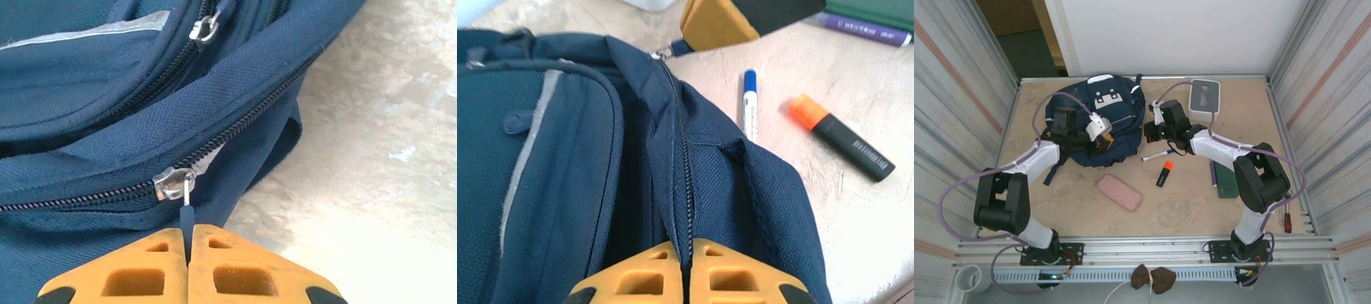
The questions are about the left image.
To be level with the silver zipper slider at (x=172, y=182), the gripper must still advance 1.8 centimeters.
